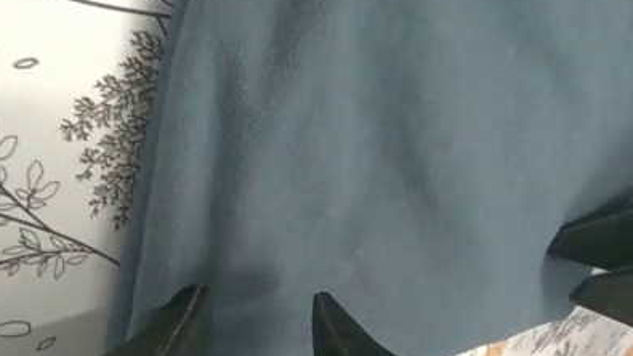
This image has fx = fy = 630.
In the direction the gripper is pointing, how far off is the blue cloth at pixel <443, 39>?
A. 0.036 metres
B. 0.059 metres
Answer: B. 0.059 metres
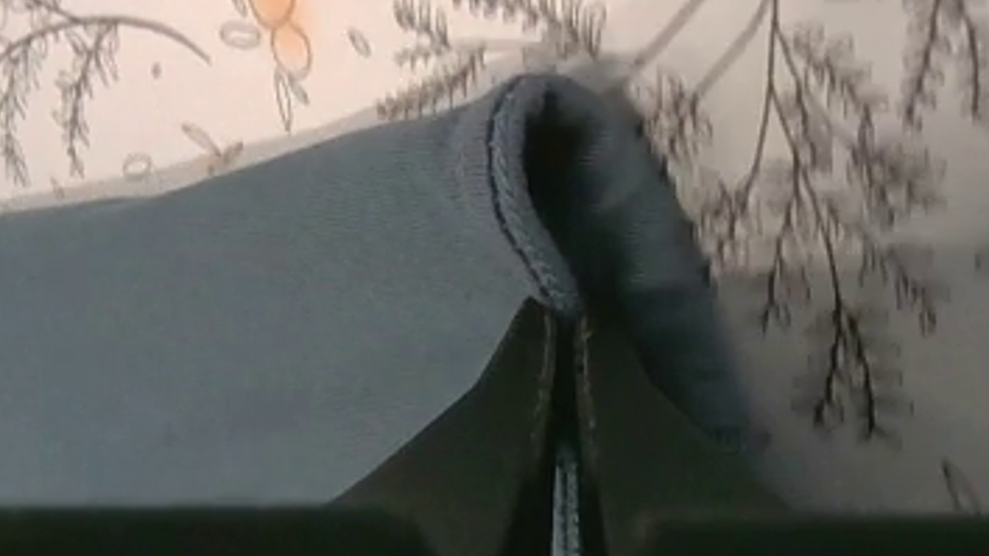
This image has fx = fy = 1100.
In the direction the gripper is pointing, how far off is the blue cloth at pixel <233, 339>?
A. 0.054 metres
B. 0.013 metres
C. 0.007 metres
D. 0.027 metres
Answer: D. 0.027 metres
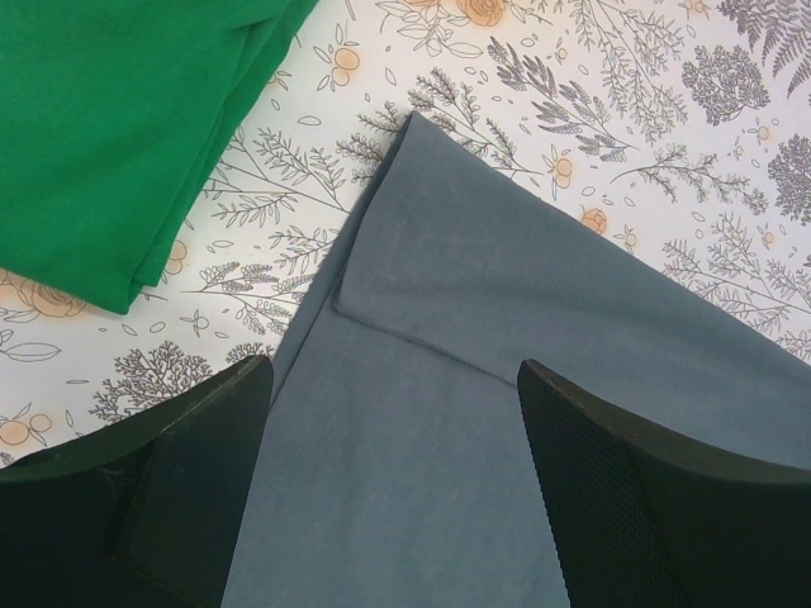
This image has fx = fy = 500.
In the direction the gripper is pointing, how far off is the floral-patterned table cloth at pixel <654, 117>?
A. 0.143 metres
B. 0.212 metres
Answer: B. 0.212 metres
